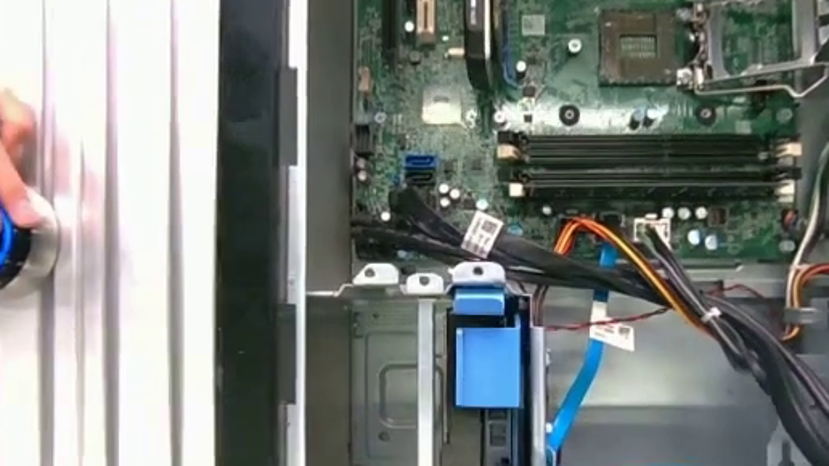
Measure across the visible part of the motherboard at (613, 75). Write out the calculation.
True size ≈ 23.2 cm
Opposite edges: (358, 72), (790, 78)
Size in pixels = √((790 − 358)² + (78 − 72)²) = 432 px
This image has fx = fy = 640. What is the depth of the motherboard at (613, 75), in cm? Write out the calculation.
Distance from the camera = focal length × true size ÷ size in pixels = 640 × 23.2 ÷ 432 = 34.4 cm
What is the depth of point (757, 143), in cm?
34.0
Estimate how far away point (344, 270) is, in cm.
33.4
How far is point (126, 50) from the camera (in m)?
0.380
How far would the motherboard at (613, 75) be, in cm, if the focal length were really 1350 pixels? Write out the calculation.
Distance from the camera = focal length × true size ÷ size in pixels = 1350 × 23.2 ÷ 432 = 72.5 cm
